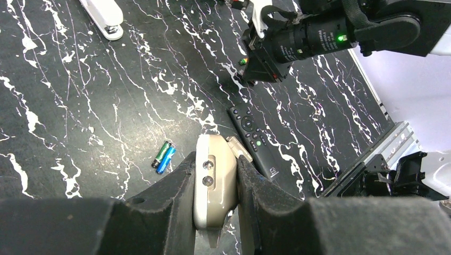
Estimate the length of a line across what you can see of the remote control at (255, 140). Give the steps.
Actual size ≈ 15.0 cm
Edges: (237, 105), (275, 179)
Size in the image = √((275 − 237)² + (179 − 105)²) = 83 px
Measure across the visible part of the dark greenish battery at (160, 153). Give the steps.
Actual size ≈ 4.2 cm
Edges: (153, 167), (168, 142)
Size in the image = √((168 − 153)² + (167 − 142)²) = 29 px
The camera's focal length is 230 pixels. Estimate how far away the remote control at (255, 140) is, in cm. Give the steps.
Depth = focal length × actual size ÷ size in the image = 230 × 15.0 ÷ 83 = 41.6 cm
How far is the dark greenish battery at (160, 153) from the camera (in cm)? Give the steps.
Depth = focal length × actual size ÷ size in the image = 230 × 4.2 ÷ 29 = 33.3 cm
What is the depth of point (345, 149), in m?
0.537
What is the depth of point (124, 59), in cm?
36.4
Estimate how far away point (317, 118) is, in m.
0.521
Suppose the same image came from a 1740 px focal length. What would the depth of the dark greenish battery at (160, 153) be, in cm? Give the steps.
Depth = focal length × actual size ÷ size in the image = 1740 × 4.2 ÷ 29 = 252.0 cm
